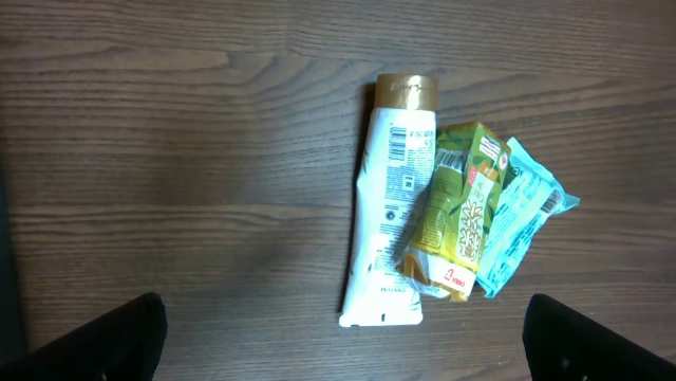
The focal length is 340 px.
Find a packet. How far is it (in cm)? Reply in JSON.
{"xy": [442, 252], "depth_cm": 24.2}
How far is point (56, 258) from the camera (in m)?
0.26
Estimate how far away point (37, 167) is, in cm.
25.6
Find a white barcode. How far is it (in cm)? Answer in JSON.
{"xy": [397, 131], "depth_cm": 25.7}
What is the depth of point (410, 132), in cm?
25.7
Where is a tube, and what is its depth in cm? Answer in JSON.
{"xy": [381, 303], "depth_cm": 28.6}
